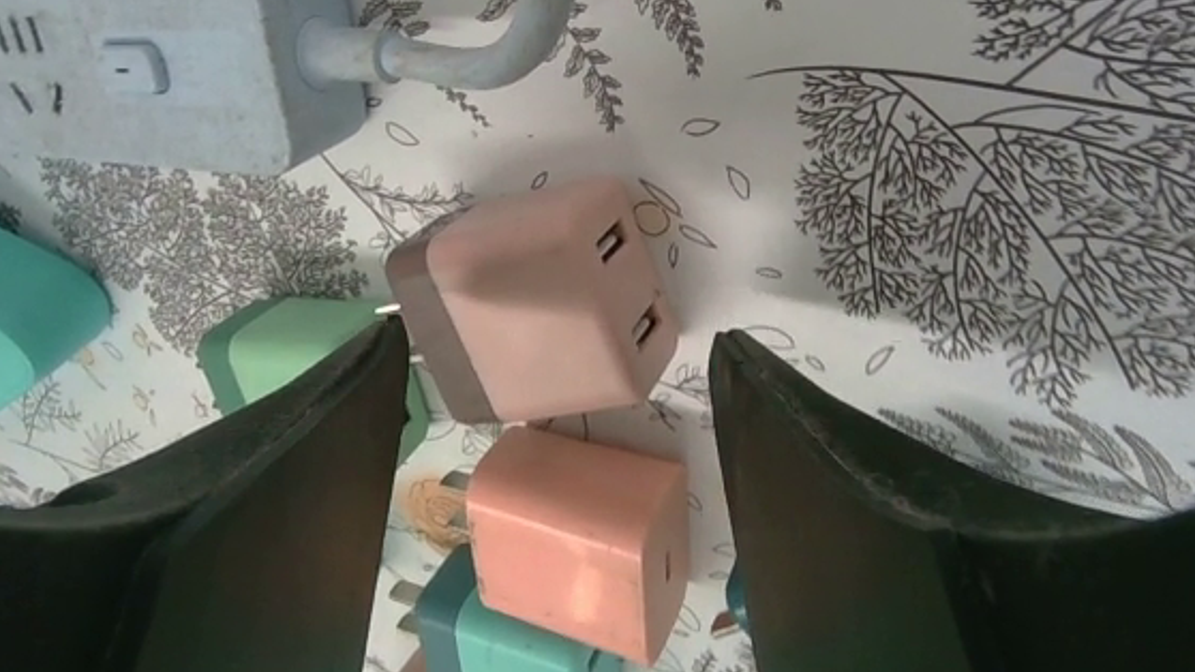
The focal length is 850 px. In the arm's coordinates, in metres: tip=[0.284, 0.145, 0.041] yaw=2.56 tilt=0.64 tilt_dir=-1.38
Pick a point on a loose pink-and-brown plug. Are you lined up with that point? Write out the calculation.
Loose pink-and-brown plug: at (532, 302)
Going straight down, the gripper lands at: (564, 337)
Gap right in the image ≈ -0.006 m
Gap up in the image ≈ 0.006 m
Image right, in the arm's axes = (cos(yaw), sin(yaw)) = (cos(2.56), sin(2.56)) = (-0.836, 0.549)
Image up, in the arm's axes = (-sin(yaw), cos(yaw)) = (-0.549, -0.836)
Move = gap right * image right + gap up * image up = -0.006 * (-0.836, 0.549) + 0.006 * (-0.549, -0.836) = (0.002, -0.008) m
Goal = tip + move = (0.284, 0.145) + (0.002, -0.008) = (0.286, 0.137) m
Distance to move = sqrt(0.002^2 + (-0.008)^2) = 0.008 m
Lined up (within 0.02 m)? 0.008 < 0.02, so yes
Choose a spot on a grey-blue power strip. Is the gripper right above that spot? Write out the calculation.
Grey-blue power strip: at (101, 52)
Going straight down, the gripper lands at: (564, 337)
Gap right in the image ≈ -0.102 m
Gap up in the image ≈ 0.043 m
Image right, in the arm's axes = (cos(yaw), sin(yaw)) = (cos(2.56), sin(2.56)) = (-0.836, 0.549)
Image up, in the arm's axes = (-sin(yaw), cos(yaw)) = (-0.549, -0.836)
Move = gap right * image right + gap up * image up = -0.102 * (-0.836, 0.549) + 0.043 * (-0.549, -0.836) = (0.062, -0.092) m
Goal = tip + move = (0.284, 0.145) + (0.062, -0.092) = (0.346, 0.053) m
Distance to move = sqrt(0.062^2 + (-0.092)^2) = 0.111 m
Lined up (within 0.02 m)? 0.111 >= 0.02, so no
